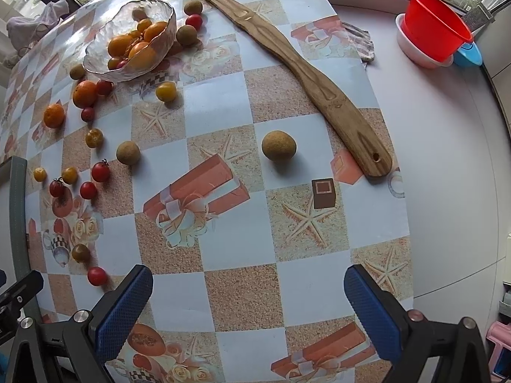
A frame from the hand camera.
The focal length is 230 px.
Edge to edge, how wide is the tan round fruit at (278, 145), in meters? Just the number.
0.03
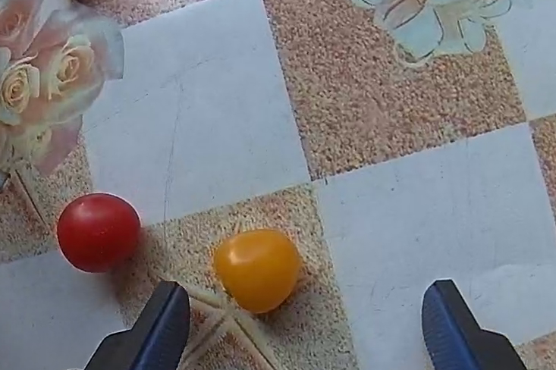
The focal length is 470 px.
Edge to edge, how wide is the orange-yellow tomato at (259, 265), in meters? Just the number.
0.02
